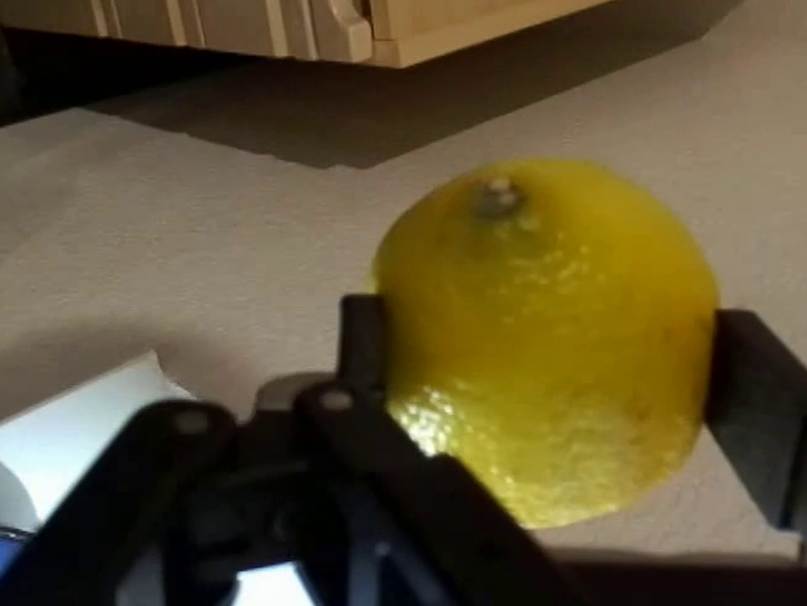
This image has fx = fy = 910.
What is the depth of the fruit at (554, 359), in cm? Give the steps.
Physical span ~ 6.3 cm
Edges: (529, 159), (576, 522)
Apparent span = sqrt((576 - 529)**2 + (522 - 159)**2) = 366 px
Distance = focal length * physical span / apparent span = 910 * 6.3 / 366 = 15.7 cm
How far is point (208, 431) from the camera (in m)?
0.11
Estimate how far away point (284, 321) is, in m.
0.53
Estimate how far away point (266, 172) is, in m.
0.77
